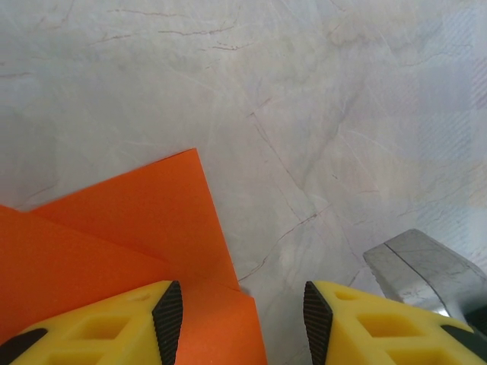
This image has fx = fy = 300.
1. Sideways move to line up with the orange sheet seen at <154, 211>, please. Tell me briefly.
2.6 centimeters to the left, roughly.
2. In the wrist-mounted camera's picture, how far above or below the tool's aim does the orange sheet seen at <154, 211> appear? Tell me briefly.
Approximately 2.6 centimeters up.
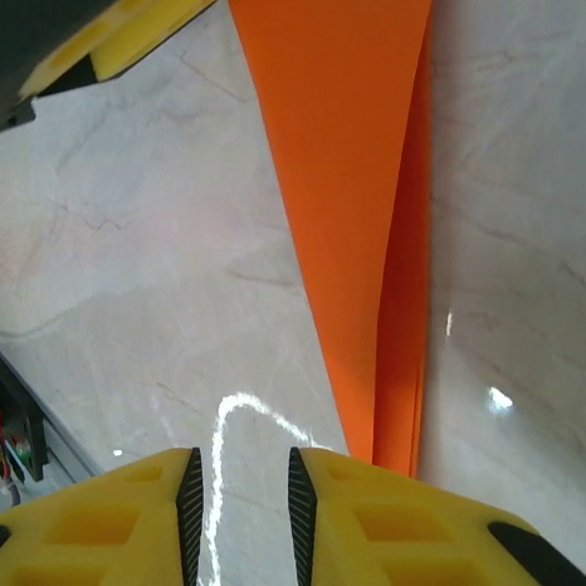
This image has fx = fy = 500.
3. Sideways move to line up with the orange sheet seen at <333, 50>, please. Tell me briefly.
1.9 centimeters to the right, roughly.
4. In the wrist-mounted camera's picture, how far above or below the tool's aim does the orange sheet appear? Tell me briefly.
Approximately 7.1 centimeters up.
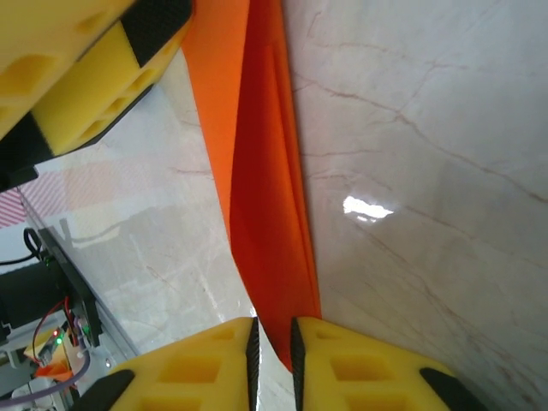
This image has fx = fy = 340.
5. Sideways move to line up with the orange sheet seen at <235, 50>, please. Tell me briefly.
1.0 centimeters to the left, roughly.
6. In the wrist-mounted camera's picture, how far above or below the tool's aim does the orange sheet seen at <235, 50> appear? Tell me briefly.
Approximately 7.1 centimeters up.
